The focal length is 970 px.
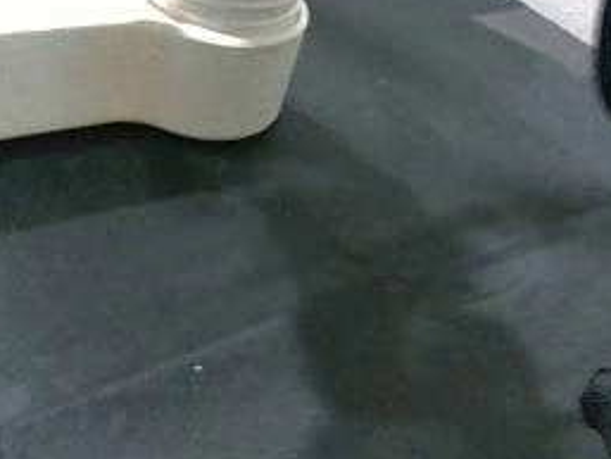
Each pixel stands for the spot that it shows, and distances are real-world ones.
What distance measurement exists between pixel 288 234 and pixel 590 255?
10.2 centimetres

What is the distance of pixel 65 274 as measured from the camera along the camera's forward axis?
0.846ft

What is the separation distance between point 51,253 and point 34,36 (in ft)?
0.207

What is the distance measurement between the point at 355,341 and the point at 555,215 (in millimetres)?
108

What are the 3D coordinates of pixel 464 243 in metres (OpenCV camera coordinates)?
(0.050, 0.005, 0.313)

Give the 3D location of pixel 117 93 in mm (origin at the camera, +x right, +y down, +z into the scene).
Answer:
(-59, -42, 306)

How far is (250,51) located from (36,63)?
2.53 inches

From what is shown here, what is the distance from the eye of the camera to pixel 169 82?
1.006 ft

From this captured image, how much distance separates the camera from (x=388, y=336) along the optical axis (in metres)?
0.268

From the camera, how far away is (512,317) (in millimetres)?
288

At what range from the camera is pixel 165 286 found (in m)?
0.263

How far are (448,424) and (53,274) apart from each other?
0.111 meters

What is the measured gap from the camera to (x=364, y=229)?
1.007 feet

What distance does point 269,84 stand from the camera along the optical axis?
31.7cm

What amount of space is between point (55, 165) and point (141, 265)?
50mm

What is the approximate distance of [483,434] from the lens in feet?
0.807

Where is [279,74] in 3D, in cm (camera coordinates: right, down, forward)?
(-0.9, -4.9, 31.8)

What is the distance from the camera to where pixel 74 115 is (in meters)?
0.302
